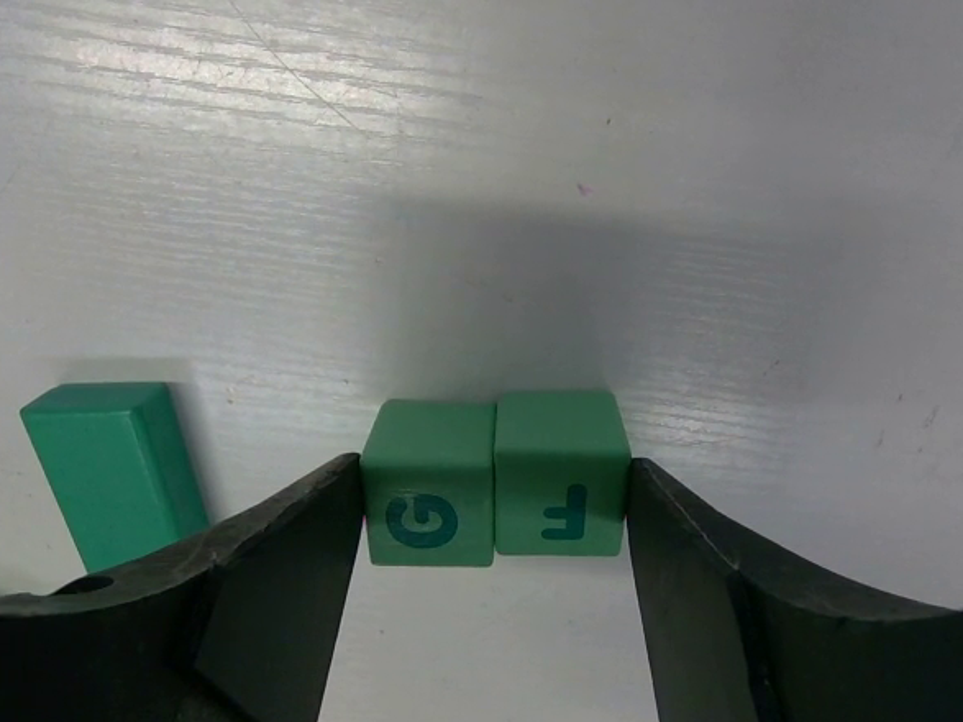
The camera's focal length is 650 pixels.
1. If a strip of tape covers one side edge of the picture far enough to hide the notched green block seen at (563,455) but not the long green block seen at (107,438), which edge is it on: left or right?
right
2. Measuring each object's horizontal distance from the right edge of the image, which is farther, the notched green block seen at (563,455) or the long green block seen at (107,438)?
the long green block
